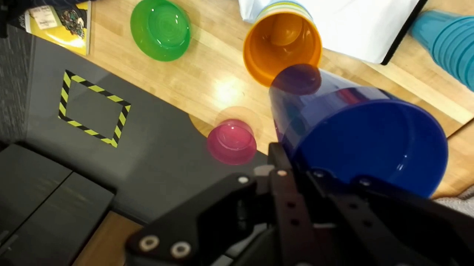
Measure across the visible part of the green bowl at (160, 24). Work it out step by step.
Actual span ≈ 11.4 cm
Edges: (131, 30), (190, 30)
Apparent span = 190 − 131 = 59 px
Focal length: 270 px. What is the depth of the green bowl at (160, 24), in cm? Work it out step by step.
Depth = focal length × actual span / apparent span = 270 × 11.4 / 59 = 52.2 cm
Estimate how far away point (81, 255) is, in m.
2.194
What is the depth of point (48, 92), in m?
1.974
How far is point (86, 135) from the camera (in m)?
2.169
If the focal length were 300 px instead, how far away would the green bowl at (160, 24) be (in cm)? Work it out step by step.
Depth = focal length × actual span / apparent span = 300 × 11.4 / 59 = 58.0 cm
